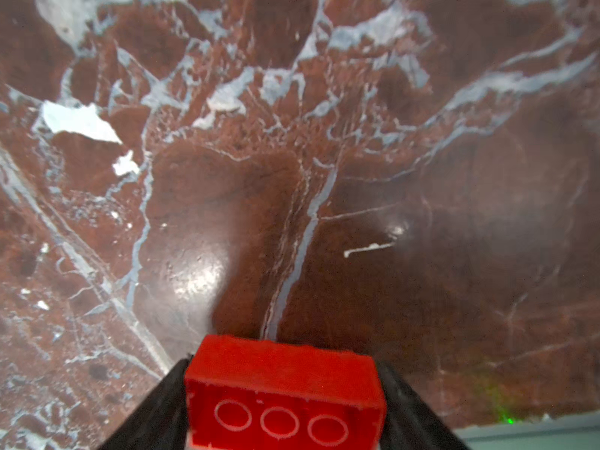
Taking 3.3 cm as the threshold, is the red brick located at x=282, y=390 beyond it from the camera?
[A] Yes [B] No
A
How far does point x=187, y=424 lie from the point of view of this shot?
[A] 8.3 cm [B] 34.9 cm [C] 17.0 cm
A
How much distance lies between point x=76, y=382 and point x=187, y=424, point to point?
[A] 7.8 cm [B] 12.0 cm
A
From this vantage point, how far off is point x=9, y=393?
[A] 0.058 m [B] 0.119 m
B
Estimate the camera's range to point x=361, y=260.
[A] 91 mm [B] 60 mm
A
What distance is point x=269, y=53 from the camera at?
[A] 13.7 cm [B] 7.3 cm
B
